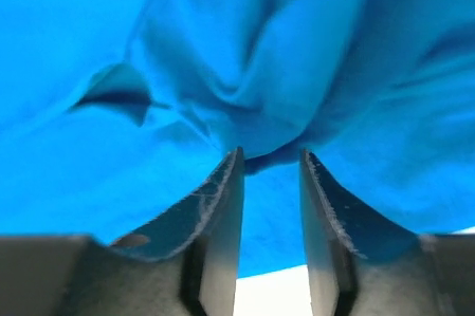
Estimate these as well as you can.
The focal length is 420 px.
whats the distance to the blue cloth at (399, 13) from the gripper fingers

0.070 metres

